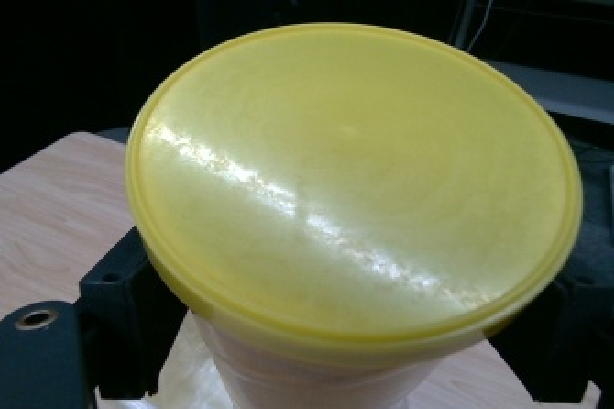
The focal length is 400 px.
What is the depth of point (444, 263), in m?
0.060
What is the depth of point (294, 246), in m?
0.062
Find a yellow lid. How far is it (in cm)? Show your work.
Position in the image: (354, 178)
Endpoints: (129, 190), (580, 190)
Size in the image = 580 - 129 = 451 px
Actual size ~ 7.9 cm
Depth = focal length * actual size / size in the image = 400 * 7.9 / 451 = 7.0 cm
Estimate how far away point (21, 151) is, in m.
1.139
